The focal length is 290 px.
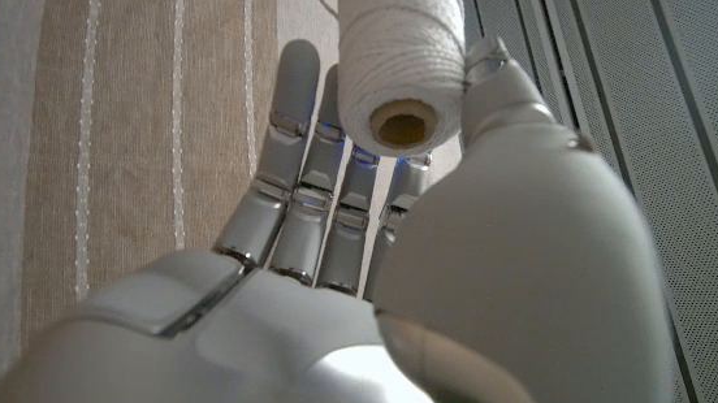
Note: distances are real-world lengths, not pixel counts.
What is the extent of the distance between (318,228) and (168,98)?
1.545 feet

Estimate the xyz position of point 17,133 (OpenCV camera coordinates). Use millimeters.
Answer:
(-420, -77, 355)

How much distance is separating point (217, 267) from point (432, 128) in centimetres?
7.9

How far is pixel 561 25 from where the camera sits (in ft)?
3.643

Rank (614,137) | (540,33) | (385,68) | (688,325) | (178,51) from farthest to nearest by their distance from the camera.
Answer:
(540,33)
(614,137)
(688,325)
(178,51)
(385,68)

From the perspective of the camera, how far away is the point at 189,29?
497 mm

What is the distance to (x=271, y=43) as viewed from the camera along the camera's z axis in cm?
55.0

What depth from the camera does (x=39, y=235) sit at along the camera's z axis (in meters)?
0.335

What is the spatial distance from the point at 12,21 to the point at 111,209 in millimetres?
265

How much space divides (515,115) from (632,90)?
1.184m

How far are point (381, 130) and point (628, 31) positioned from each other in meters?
1.248

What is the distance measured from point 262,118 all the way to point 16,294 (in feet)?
1.195

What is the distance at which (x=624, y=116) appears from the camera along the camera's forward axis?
92.2cm

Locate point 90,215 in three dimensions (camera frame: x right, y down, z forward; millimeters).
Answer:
(-342, 17, 363)

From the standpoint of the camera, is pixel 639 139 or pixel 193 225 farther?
pixel 639 139

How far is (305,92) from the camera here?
111 mm

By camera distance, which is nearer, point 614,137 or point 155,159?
point 155,159

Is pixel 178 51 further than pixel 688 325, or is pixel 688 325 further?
pixel 688 325

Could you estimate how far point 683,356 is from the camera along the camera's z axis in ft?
2.568

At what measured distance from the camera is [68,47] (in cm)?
41.4

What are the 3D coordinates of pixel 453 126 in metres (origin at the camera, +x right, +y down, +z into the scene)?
(0.033, -0.024, 0.102)

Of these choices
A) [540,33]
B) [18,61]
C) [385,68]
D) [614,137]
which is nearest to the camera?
[385,68]

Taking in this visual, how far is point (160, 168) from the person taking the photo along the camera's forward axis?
415 mm
